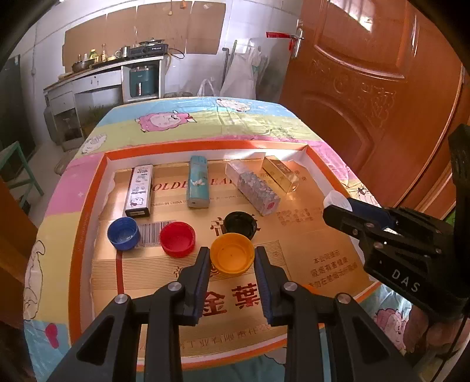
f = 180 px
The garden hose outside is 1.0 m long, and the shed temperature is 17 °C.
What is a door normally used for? Closing off a room
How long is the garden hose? 1.0 m
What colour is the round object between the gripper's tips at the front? Orange
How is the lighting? The scene is lit brightly enough to see the objects on the table clearly.
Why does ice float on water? Ice floats because it is less dense than liquid water.
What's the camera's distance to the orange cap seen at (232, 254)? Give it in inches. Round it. 5 inches
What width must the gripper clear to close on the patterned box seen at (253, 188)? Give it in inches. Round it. 1 inch
